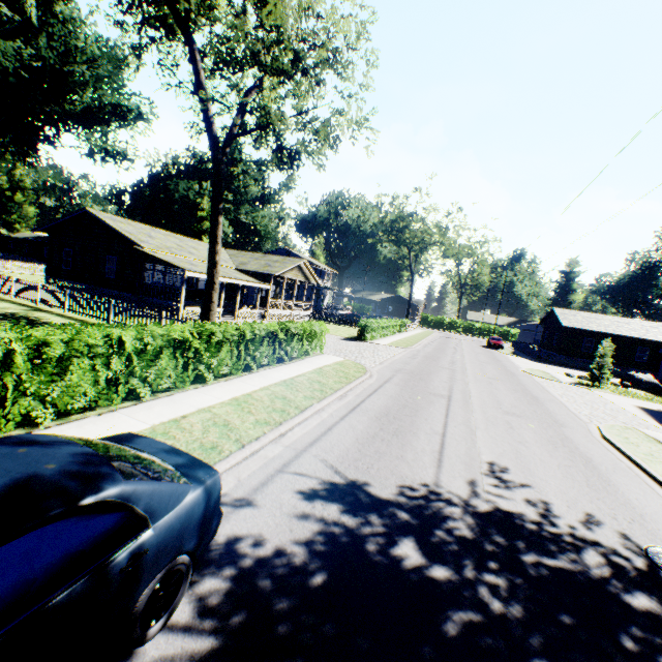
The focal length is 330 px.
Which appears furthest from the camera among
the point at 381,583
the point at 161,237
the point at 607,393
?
the point at 161,237

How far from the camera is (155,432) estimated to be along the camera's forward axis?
6.52 metres

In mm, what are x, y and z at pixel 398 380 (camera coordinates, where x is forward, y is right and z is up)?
(15461, 3165, -2295)

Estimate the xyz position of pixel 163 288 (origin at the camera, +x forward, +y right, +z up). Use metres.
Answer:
(22.86, -11.54, 2.96)

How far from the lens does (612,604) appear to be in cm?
428

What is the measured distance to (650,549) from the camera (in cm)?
561

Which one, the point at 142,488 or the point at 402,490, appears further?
the point at 402,490

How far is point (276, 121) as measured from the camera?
14.6 metres

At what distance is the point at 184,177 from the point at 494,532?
76.2 meters

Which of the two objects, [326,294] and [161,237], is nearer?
[161,237]

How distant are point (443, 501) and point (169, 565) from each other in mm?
4720

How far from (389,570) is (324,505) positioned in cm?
142

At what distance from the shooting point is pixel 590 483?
7805 mm

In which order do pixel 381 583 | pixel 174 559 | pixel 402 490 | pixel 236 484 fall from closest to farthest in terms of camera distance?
pixel 174 559 < pixel 381 583 < pixel 236 484 < pixel 402 490

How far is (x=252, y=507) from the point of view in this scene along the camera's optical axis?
5.00m

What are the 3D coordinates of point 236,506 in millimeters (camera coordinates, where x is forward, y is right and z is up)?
(4961, -1419, -2628)

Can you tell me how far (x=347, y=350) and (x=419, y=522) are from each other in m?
16.7

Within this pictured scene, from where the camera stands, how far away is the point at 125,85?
4225cm

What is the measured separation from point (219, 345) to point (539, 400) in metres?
15.0

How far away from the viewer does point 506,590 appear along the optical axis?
4223 millimetres

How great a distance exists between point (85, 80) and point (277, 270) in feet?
113

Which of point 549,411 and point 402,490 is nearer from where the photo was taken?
point 402,490

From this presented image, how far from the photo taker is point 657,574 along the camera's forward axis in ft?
16.4
